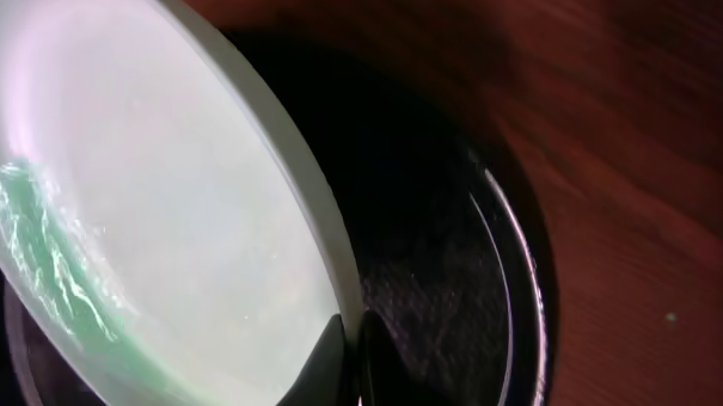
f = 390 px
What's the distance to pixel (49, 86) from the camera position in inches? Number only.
4.6
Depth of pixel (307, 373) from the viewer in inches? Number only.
2.7
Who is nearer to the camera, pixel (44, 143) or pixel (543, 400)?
pixel (44, 143)
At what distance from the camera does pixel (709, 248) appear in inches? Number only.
8.5
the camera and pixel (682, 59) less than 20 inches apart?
Yes
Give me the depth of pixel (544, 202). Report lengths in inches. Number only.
8.7
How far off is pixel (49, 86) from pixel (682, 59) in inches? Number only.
11.2
